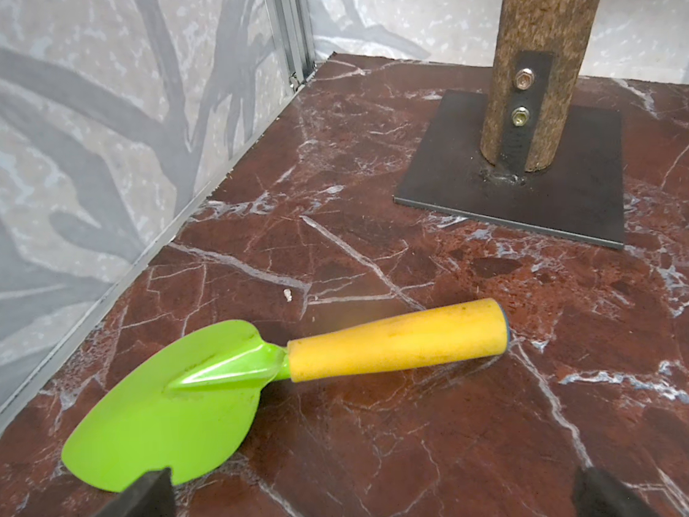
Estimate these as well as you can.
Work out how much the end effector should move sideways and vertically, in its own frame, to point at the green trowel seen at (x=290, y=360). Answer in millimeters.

36 mm left, 30 mm down

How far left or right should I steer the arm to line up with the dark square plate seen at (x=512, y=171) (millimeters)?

95 mm right

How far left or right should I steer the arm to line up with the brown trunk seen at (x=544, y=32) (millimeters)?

92 mm right

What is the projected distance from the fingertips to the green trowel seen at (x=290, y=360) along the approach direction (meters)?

0.078 m

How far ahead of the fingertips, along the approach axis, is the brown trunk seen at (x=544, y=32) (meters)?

0.186 m

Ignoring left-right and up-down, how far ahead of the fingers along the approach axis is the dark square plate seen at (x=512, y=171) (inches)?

8.4 in

